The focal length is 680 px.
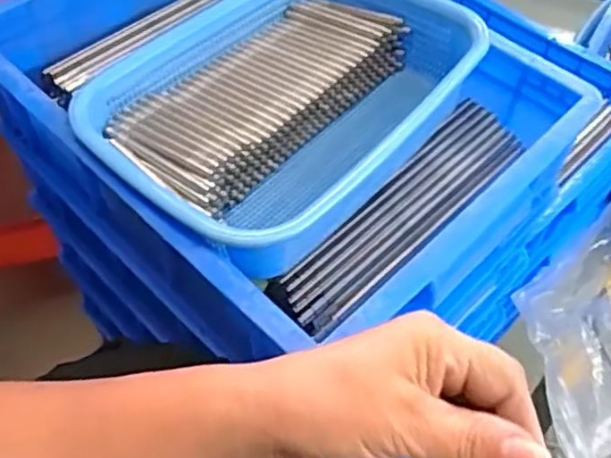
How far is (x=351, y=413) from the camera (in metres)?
0.284

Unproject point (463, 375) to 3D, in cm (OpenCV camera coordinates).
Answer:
(6.6, 6.0, 29.1)

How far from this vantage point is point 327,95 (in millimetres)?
534

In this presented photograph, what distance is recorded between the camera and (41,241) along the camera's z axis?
0.854m

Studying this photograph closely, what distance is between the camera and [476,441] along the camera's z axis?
0.278 m

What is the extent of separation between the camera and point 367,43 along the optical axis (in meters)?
0.553

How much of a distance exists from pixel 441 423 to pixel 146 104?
0.324 meters

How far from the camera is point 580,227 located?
0.860 meters

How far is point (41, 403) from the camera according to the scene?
1.077 ft

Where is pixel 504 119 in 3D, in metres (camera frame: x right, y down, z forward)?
(0.162, -0.091, 0.549)

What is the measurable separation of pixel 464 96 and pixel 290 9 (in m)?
0.168

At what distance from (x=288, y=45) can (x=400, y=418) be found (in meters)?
0.369

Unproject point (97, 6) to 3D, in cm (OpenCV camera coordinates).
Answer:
(-18.4, -19.9, 59.4)

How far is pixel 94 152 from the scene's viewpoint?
0.427 meters

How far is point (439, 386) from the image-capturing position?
292mm
